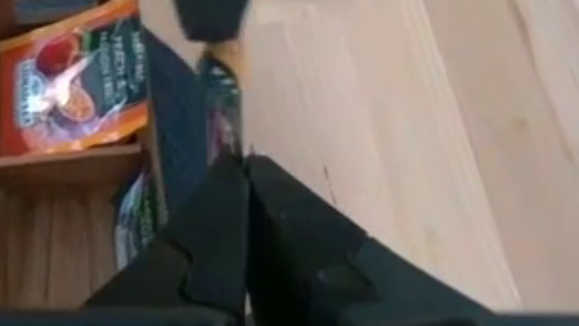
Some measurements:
From the camera's viewpoint, the farther of the orange sachet at column 67, row 82 and pixel column 500, row 173 is pixel column 500, row 173.
The real-world distance between pixel column 329, row 300 and the orange sachet at column 67, row 82 is approximately 8.3 inches.
In camera coordinates, pixel column 355, row 268 has a depth of 2.8 inches.
The picture puts pixel column 333, row 222 at a depth of 3.3 inches.
Pixel column 329, row 190 sits 12.1 inches from the camera.
Taking depth into account, pixel column 500, row 173 and pixel column 333, row 222 are 10.2 inches apart.
The direct distance between pixel column 329, row 190 and pixel column 293, row 163 works out to 0.8 inches.
The depth gap between pixel column 329, row 300 and the farther pixel column 57, row 116 is 7.1 inches.
